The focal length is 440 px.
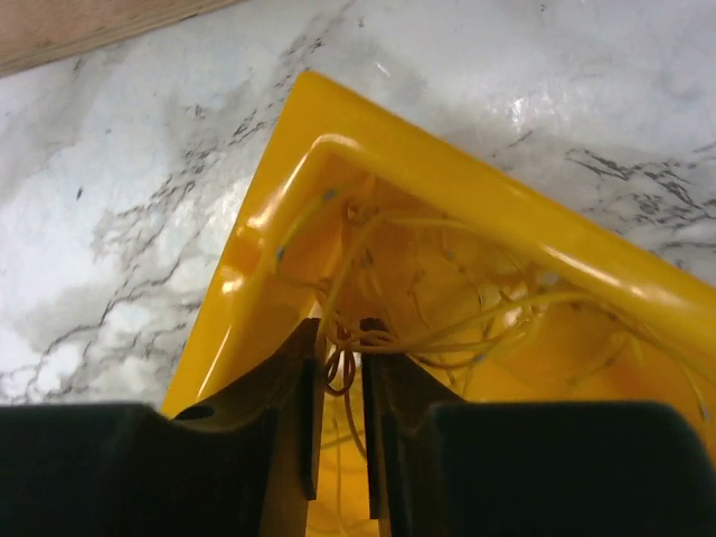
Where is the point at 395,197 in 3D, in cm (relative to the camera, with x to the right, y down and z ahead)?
(1.1, -2.3, 14.0)

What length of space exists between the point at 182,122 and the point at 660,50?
0.157 metres

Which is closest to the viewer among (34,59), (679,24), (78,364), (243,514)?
(243,514)

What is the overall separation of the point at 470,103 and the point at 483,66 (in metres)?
0.012

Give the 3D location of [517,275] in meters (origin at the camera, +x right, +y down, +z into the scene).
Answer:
(0.051, 0.002, 0.143)

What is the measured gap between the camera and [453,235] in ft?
0.472

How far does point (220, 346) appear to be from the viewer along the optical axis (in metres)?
0.118

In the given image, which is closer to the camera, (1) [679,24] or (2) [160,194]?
(1) [679,24]

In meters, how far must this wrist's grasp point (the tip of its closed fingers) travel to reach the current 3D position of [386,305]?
0.017

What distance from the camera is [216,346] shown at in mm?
118

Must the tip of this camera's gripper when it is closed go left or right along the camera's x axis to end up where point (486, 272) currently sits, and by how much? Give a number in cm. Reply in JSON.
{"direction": "right", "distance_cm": 4.7}

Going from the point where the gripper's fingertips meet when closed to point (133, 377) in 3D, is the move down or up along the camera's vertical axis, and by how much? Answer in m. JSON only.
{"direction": "down", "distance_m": 0.027}

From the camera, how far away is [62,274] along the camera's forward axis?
0.184 meters

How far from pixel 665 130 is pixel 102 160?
0.196 metres

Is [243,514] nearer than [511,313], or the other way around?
[243,514]

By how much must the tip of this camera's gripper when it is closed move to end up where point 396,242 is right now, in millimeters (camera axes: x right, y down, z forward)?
(18, -29, -3)

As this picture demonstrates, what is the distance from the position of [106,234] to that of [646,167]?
197mm

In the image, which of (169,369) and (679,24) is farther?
(169,369)

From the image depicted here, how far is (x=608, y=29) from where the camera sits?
130mm

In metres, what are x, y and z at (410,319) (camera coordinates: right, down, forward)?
(0.017, 0.017, 0.155)

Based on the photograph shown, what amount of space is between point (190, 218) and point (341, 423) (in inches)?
3.85

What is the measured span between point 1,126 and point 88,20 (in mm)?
64

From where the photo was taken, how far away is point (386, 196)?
0.140m

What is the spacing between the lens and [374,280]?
0.489ft

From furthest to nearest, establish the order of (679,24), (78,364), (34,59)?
(78,364), (34,59), (679,24)

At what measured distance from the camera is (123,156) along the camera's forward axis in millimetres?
166

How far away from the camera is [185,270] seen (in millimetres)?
173
